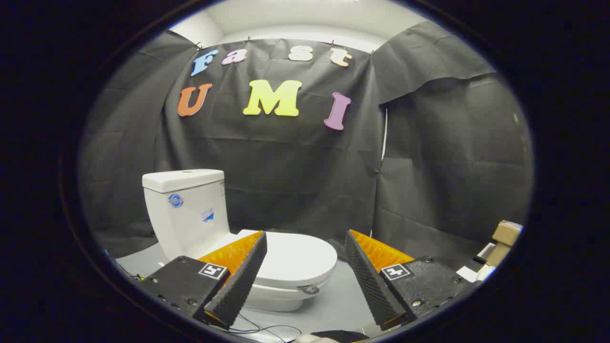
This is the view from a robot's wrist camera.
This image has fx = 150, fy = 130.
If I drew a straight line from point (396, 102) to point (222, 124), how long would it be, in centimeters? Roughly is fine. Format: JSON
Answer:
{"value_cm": 120}
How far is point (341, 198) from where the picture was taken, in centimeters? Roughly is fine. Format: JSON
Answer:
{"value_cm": 112}
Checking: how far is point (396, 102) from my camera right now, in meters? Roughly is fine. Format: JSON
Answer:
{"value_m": 0.78}
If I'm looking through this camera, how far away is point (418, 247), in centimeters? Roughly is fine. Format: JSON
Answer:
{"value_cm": 56}
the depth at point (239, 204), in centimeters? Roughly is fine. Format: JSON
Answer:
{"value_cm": 108}
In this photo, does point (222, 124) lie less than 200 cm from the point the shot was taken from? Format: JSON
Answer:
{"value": true}
